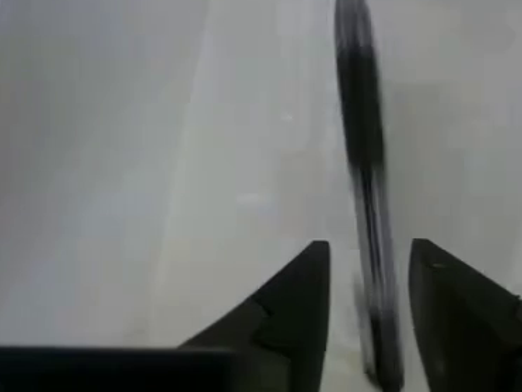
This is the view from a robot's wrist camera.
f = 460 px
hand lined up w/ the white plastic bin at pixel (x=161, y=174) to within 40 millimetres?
no

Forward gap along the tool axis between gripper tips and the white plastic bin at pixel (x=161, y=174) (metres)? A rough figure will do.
0.06 metres

